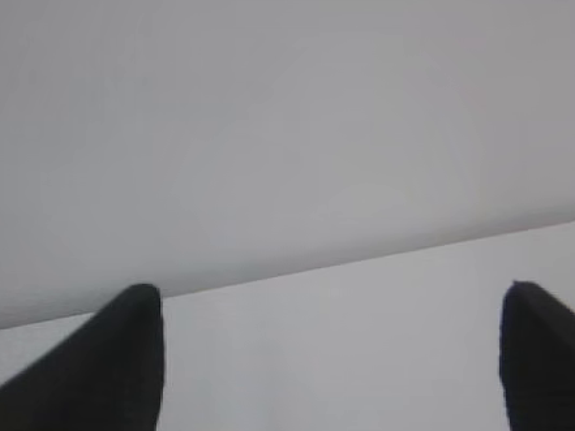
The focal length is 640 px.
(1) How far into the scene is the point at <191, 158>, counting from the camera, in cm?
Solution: Approximately 46.9 centimeters.
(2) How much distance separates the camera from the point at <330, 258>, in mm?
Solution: Approximately 566 millimeters.
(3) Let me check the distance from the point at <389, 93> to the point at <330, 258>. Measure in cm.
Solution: Approximately 17.2 centimeters.
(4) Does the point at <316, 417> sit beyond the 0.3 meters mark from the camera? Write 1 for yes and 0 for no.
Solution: 1
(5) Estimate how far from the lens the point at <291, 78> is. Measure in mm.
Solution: Approximately 433 millimeters.
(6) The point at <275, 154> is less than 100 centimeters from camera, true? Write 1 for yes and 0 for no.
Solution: 1
